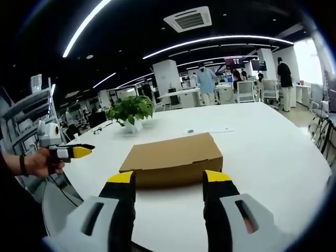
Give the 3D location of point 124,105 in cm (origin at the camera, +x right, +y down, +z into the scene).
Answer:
(-30.9, -13.1, 72.2)

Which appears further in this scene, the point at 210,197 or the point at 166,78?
the point at 166,78

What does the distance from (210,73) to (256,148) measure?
8.360 ft

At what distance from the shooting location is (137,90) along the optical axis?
5320mm

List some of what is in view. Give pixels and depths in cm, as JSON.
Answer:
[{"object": "box", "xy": [170, 157], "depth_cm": 30.1}]

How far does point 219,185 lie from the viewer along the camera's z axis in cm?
7.6

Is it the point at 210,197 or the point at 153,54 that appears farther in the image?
the point at 153,54

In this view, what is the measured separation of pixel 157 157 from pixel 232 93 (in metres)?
2.986

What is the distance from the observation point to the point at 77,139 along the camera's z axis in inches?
44.55

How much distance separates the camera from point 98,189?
1.036ft

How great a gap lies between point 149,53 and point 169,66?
1.664 m

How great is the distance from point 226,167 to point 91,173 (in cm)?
61.1

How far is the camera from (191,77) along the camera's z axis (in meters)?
5.217

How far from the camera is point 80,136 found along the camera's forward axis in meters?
1.289

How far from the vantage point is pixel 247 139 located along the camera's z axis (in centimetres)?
40.6

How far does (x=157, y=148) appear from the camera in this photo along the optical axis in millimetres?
368

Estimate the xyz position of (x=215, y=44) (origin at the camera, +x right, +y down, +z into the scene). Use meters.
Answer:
(2.019, -3.427, 3.529)

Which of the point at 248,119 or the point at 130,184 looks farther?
the point at 248,119
